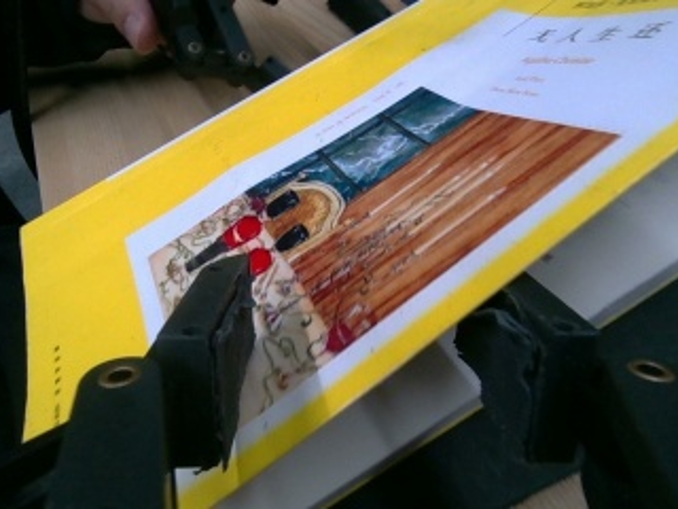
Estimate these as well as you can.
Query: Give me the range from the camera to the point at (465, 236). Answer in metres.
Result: It's about 0.119 m away.
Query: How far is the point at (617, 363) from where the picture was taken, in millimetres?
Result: Around 67 mm.
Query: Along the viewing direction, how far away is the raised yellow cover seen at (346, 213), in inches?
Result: That's 5.8 in.
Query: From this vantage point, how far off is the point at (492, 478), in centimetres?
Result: Around 14.8 cm.
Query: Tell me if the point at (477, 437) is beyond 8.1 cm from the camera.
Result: Yes.
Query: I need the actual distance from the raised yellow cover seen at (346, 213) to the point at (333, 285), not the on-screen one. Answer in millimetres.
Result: Straight line: 29 mm.
